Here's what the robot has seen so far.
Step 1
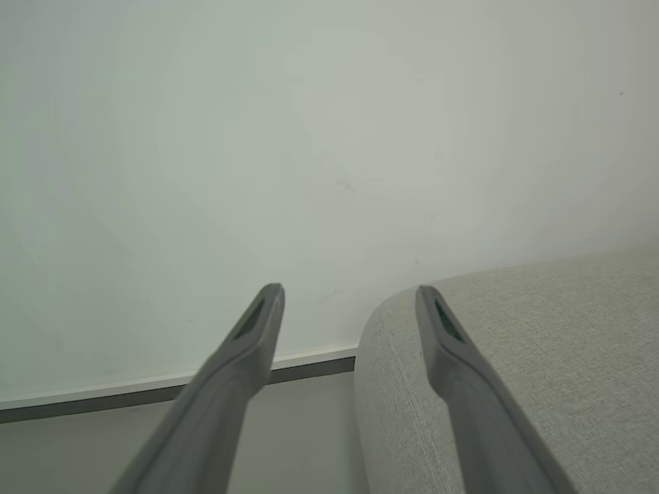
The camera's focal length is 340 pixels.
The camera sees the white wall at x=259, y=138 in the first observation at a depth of 58.2 cm.
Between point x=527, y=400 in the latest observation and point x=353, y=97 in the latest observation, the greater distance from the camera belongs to point x=353, y=97 in the latest observation.
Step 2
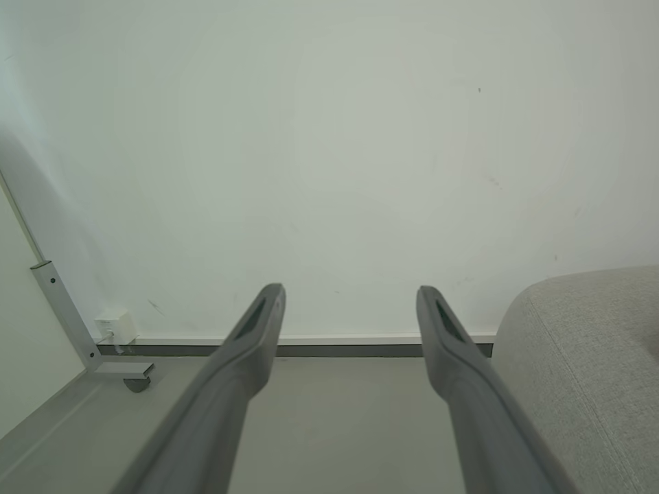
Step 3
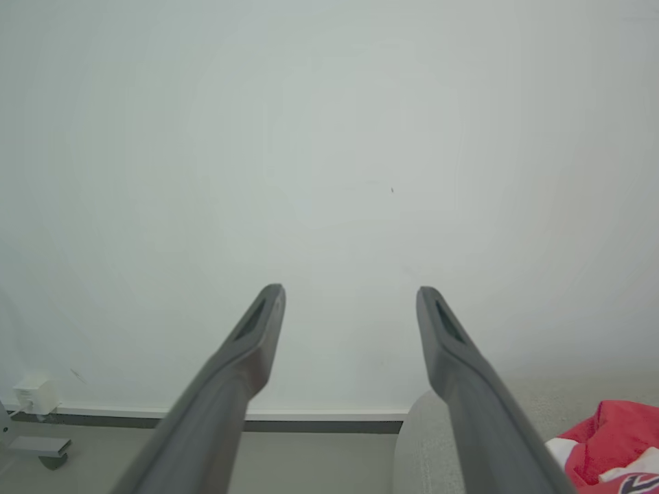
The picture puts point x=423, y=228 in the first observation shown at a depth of 65.7 cm.
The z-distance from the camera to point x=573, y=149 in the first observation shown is 61.3 cm.
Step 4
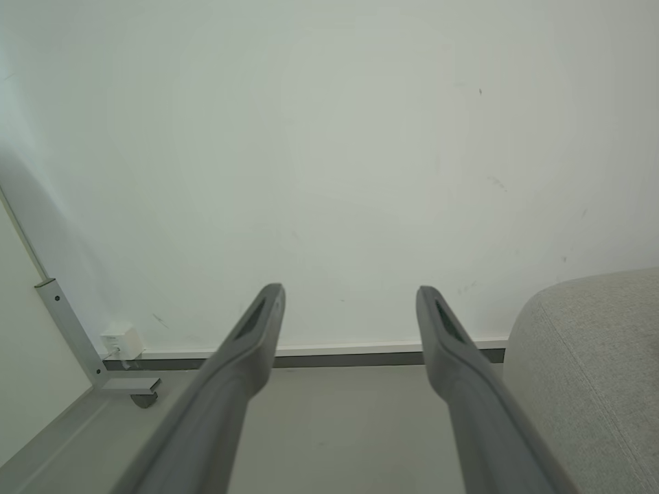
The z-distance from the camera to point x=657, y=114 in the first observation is 59.1 cm.
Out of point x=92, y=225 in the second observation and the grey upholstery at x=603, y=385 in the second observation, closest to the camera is the grey upholstery at x=603, y=385 in the second observation.
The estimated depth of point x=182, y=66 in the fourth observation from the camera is 69.2 cm.
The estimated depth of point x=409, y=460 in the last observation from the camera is 57.9 cm.
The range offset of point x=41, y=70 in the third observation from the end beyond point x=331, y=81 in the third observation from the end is 14.3 cm.
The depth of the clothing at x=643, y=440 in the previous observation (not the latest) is 25.5 cm.
